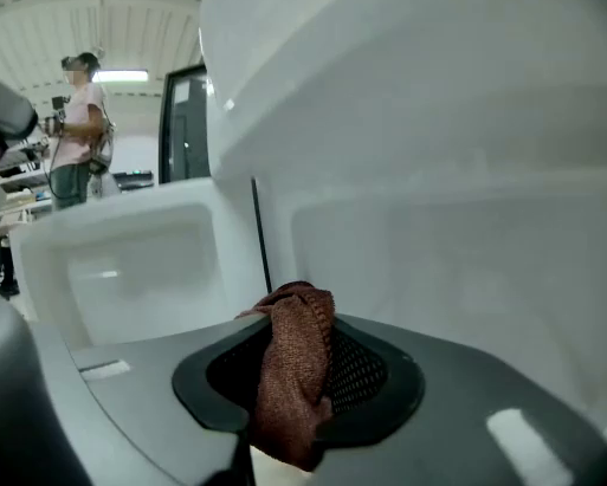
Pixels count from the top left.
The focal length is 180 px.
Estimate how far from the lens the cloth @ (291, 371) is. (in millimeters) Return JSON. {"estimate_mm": 81}
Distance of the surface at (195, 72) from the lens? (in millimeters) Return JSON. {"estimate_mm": 476}
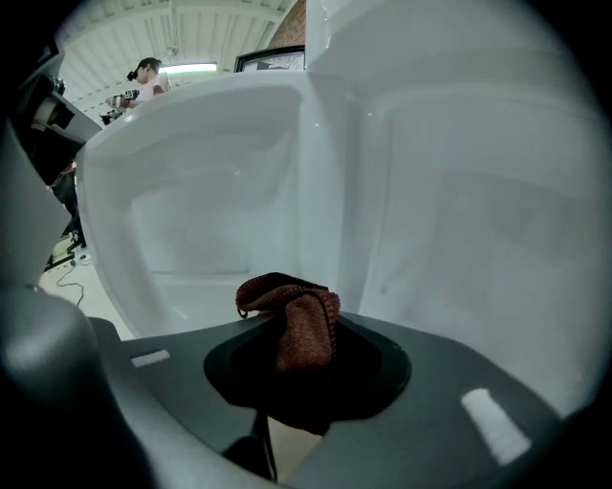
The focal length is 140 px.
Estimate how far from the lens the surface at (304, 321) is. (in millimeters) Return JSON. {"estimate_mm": 76}
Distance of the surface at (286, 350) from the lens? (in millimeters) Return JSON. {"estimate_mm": 72}
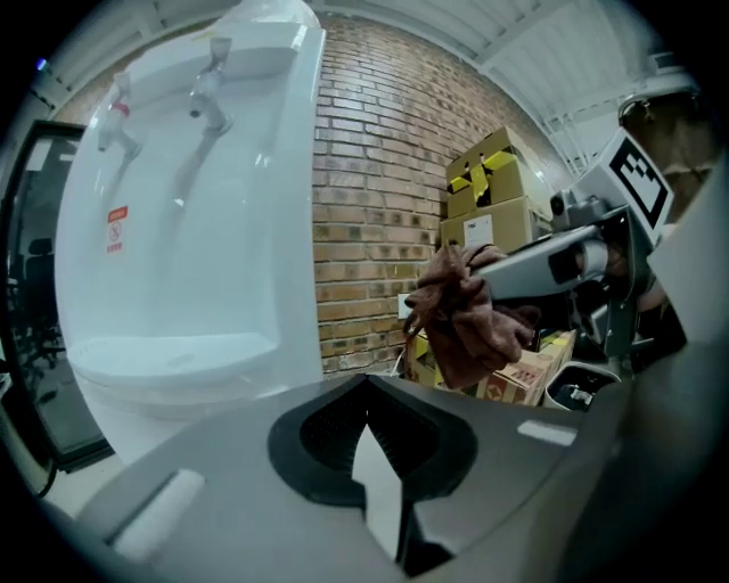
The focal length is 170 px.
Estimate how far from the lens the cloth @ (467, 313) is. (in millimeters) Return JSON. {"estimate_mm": 100}
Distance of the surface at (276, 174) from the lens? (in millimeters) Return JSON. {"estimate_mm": 97}
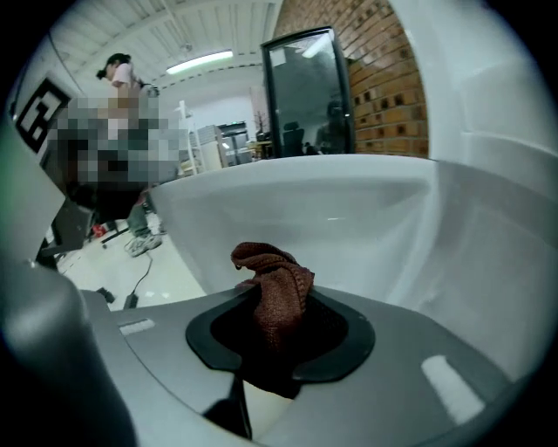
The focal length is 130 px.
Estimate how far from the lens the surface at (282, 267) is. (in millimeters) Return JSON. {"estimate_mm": 95}
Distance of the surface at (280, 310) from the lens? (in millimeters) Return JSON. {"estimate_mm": 75}
